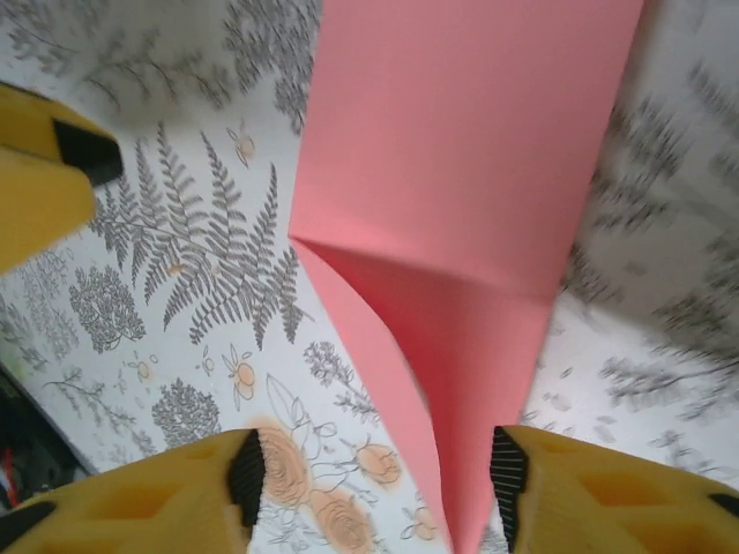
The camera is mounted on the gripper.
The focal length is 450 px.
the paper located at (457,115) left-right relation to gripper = right
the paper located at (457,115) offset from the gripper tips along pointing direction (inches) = 3.0
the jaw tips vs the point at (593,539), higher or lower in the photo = higher
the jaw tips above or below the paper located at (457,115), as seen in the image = below
